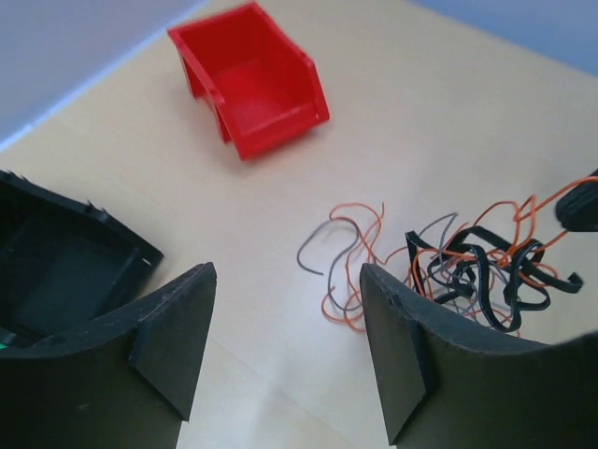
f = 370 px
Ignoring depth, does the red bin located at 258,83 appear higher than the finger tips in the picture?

Yes

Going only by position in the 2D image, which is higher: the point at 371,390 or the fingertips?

The fingertips

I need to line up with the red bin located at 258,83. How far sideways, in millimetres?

52 mm to the left

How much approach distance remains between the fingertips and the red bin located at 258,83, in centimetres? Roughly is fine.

Roughly 38 cm

